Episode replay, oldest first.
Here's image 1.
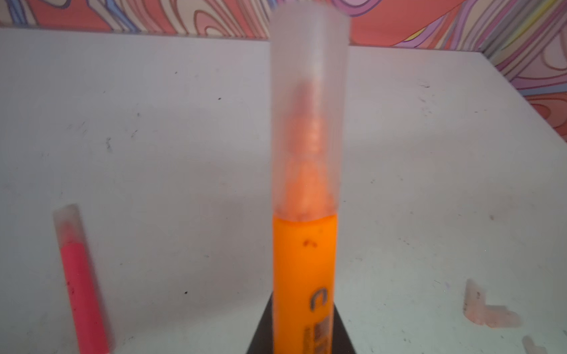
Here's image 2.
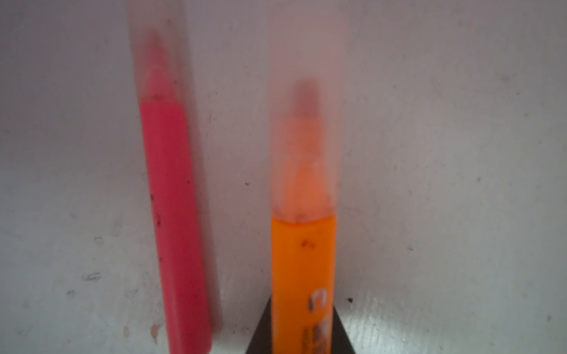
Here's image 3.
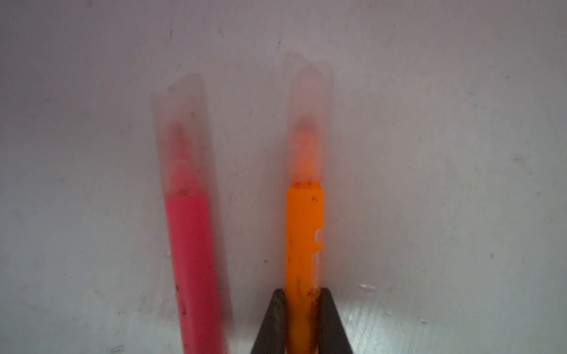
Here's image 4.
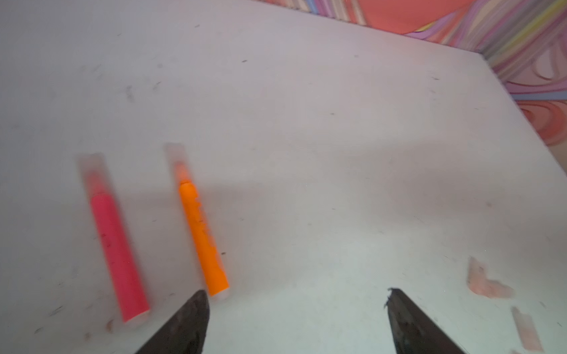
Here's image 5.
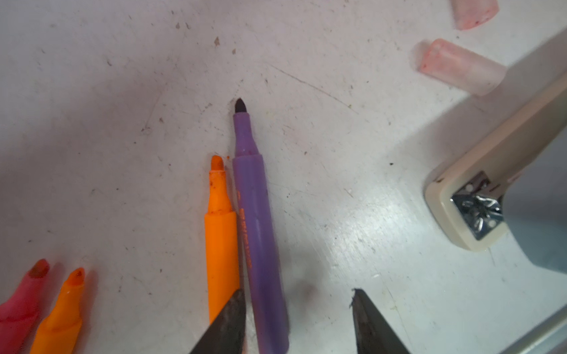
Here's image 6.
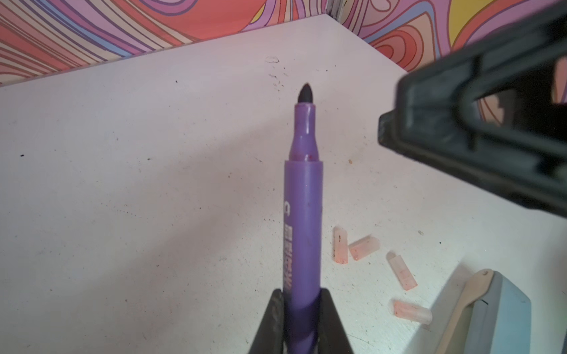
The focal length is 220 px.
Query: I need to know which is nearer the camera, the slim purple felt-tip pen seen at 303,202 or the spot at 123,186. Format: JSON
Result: {"answer": "slim purple felt-tip pen seen at 303,202"}
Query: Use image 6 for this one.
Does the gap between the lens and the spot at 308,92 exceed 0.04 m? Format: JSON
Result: {"answer": true}
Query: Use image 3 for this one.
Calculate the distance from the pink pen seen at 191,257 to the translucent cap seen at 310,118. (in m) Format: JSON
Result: {"answer_m": 0.069}
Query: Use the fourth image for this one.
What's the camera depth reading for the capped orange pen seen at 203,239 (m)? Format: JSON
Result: {"answer_m": 0.196}
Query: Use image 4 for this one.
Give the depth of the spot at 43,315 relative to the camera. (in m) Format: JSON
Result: {"answer_m": 0.164}
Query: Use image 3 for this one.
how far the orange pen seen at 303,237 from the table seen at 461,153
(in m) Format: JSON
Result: {"answer_m": 0.072}
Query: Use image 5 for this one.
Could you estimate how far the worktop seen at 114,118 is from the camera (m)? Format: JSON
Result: {"answer_m": 0.118}
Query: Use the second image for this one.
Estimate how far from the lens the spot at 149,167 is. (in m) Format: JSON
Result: {"answer_m": 0.086}
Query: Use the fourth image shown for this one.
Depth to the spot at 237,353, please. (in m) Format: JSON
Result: {"answer_m": 0.180}
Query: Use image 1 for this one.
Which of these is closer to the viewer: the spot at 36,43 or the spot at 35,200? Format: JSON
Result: {"answer": "spot at 35,200"}
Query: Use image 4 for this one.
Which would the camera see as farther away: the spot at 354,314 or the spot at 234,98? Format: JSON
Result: {"answer": "spot at 234,98"}
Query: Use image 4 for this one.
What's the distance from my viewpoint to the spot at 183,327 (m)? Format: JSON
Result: {"answer_m": 0.084}
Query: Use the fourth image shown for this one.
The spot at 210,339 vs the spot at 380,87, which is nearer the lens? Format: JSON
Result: {"answer": "spot at 210,339"}
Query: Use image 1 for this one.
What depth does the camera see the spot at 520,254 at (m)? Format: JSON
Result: {"answer_m": 0.282}
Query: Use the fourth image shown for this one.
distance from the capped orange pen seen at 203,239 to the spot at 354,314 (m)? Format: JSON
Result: {"answer_m": 0.158}
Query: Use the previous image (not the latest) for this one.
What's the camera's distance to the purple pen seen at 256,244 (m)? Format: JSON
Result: {"answer_m": 0.108}
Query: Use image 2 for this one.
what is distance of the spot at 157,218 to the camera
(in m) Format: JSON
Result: {"answer_m": 0.086}
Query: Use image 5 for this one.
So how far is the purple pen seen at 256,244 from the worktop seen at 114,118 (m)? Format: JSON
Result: {"answer_m": 0.092}
